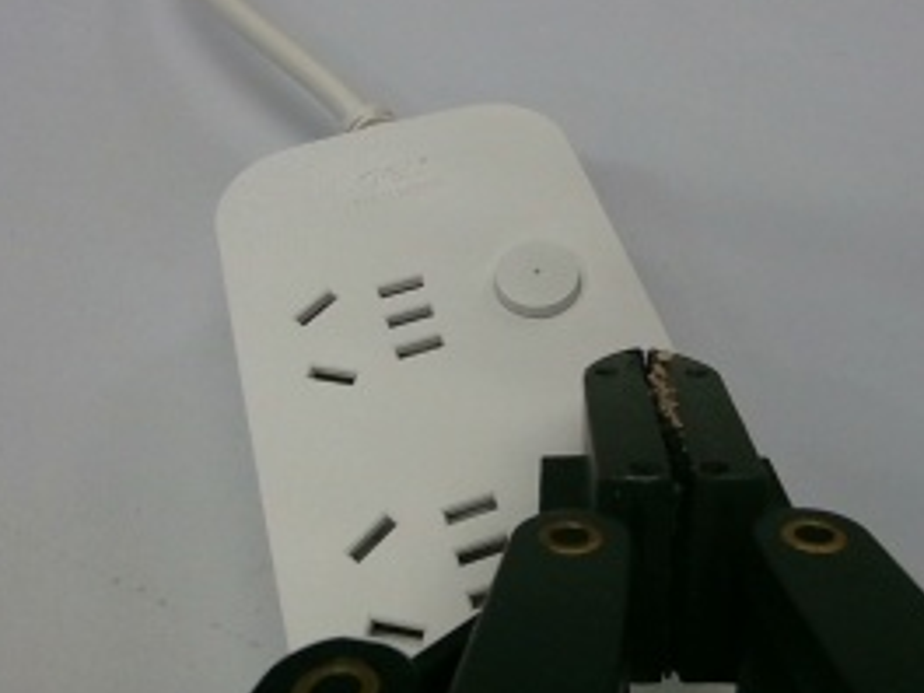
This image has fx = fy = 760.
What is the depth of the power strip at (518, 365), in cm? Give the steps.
Real size ≈ 6.7 cm
Edge pixels: (246, 414), (666, 339)
Apparent size = √((666 − 246)² + (414 − 339)²) = 427 px
Distance from the camera = focal length × real size / apparent size = 760 × 6.7 / 427 = 11.9 cm
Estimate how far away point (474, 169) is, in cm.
14.2
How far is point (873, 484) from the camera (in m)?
0.145
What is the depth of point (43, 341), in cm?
15.8
